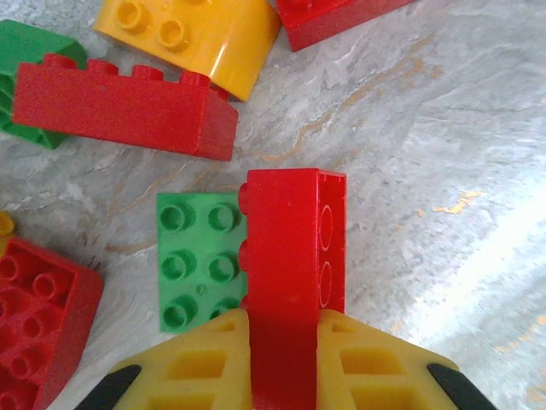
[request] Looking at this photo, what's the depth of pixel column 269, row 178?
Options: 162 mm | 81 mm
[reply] 81 mm
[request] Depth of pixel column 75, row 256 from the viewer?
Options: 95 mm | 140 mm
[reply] 140 mm
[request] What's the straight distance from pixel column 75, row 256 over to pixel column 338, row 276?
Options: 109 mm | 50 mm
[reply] 109 mm
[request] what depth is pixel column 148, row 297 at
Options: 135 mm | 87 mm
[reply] 135 mm
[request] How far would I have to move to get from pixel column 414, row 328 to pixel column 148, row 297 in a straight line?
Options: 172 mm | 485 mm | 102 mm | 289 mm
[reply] 102 mm
